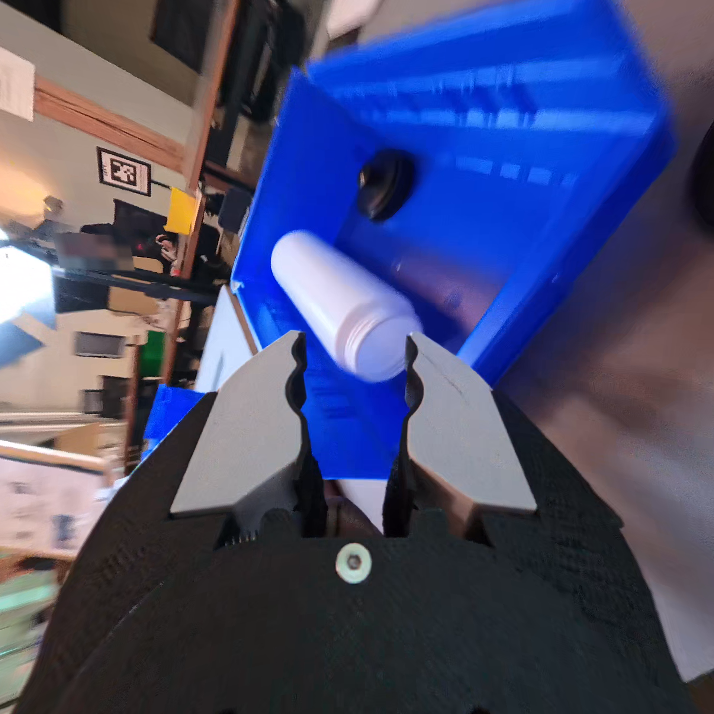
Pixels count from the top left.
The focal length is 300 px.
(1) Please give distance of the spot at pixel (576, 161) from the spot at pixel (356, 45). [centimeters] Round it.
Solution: 42
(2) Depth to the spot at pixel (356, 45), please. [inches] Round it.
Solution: 16
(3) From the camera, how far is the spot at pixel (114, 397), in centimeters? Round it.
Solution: 283
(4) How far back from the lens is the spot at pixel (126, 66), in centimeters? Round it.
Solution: 476
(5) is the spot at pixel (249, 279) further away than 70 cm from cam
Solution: no
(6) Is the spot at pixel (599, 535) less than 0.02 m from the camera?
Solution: no
